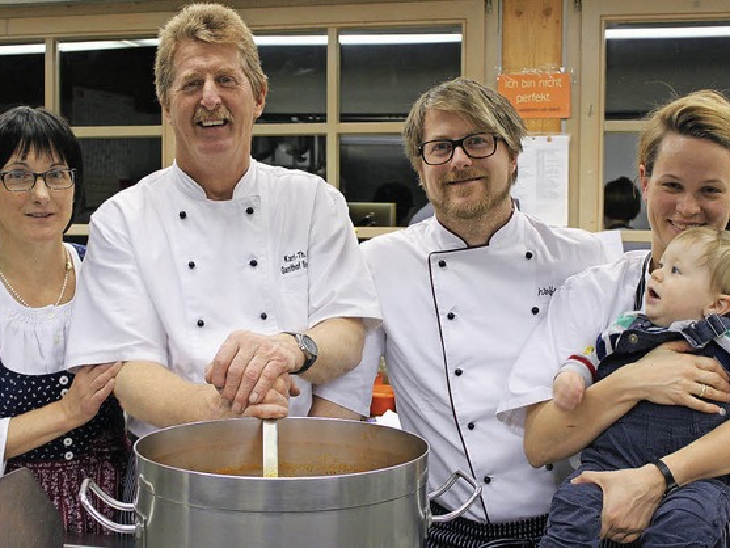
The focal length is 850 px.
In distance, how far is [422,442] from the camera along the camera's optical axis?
3.57ft

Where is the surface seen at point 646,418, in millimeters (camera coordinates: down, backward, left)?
(253, -1483, -493)

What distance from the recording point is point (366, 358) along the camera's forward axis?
1759 millimetres

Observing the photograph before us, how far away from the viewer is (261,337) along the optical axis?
121cm

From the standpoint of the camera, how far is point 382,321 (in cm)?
174

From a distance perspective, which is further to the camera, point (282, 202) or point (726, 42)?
point (726, 42)

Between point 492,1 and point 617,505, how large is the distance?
2300 mm

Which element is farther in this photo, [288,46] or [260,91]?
[288,46]

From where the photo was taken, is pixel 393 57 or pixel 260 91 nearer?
pixel 260 91

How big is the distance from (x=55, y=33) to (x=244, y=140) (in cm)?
235

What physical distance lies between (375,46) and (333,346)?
2163 mm

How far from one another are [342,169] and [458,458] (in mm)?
1914

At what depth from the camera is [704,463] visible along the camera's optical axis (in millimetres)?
1393

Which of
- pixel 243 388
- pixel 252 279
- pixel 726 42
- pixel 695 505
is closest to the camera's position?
pixel 243 388

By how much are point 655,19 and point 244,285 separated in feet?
7.41

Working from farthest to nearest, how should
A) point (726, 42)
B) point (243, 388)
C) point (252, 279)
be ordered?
point (726, 42)
point (252, 279)
point (243, 388)

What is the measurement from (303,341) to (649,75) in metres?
2.39

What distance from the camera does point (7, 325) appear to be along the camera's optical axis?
5.45ft

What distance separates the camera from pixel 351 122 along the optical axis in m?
3.40

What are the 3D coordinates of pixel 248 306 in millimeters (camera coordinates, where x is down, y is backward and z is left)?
(61, -1599, 221)

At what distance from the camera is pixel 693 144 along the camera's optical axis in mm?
1587

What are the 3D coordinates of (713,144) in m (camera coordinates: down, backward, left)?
(-0.24, -1.58, -0.65)

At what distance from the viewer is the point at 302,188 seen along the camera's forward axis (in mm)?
1698
